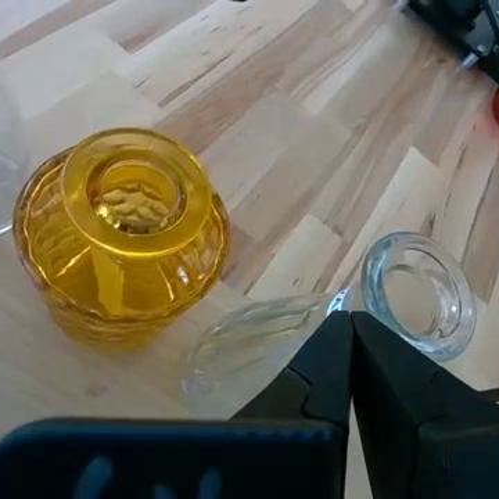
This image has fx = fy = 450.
Is the amber vase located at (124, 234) wider than what fits between fingers that open to 4.3 cm? Format: JSON
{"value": true}
Should the amber vase go left or right if it is to be horizontally centred in this photo? Format: JSON
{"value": "right"}
